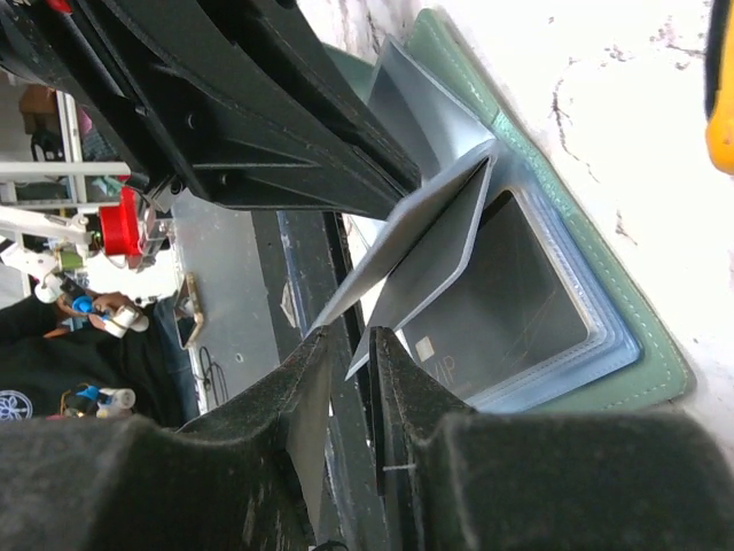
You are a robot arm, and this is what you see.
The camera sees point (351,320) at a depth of 11.2 inches.
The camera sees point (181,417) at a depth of 42.1 inches.
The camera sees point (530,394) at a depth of 6.4 inches.
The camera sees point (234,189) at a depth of 7.0 inches.
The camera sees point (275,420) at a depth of 3.1 inches.
